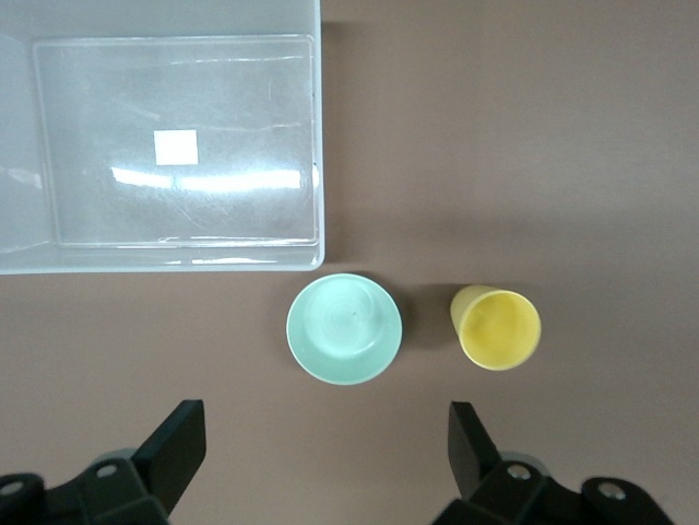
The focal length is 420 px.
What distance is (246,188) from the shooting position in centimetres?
45.5

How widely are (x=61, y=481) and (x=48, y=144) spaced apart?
39.5cm

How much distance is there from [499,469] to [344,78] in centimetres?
41.4

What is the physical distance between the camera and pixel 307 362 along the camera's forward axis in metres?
0.453

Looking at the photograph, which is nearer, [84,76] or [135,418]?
[84,76]

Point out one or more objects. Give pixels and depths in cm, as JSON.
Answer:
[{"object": "box", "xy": [176, 218], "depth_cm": 46.1}, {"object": "cup", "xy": [496, 326], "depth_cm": 45.6}, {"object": "bowl", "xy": [343, 328], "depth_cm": 48.0}]

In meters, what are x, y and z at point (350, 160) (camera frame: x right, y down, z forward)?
(-0.003, -0.113, 0.450)

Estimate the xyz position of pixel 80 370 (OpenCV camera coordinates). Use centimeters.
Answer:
(-31.6, 11.9, 48.5)

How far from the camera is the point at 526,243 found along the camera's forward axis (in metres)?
0.464

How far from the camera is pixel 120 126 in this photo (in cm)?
44.5

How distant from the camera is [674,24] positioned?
16.89 inches

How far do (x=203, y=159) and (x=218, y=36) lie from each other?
4.89 inches

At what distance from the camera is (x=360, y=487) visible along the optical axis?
510 mm

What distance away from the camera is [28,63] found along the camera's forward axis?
0.432 meters

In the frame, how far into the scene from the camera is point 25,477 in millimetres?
103

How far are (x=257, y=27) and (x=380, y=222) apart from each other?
23.1cm

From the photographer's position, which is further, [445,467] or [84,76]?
[445,467]

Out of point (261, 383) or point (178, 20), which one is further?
point (261, 383)
